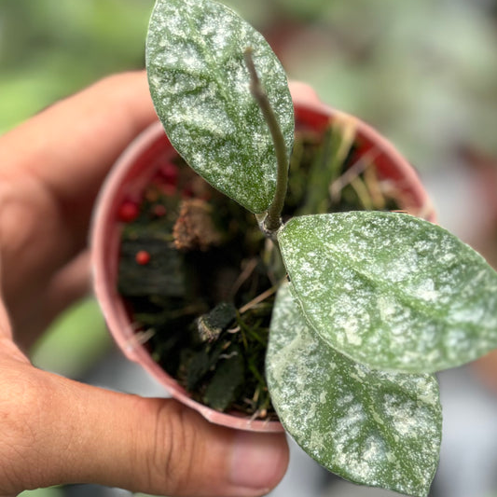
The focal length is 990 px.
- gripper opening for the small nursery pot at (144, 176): 3.7 in
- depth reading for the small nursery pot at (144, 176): 11.6 in
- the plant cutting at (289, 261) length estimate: 4.9 in
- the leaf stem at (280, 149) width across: 0.1 in
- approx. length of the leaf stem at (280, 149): 1.7 in
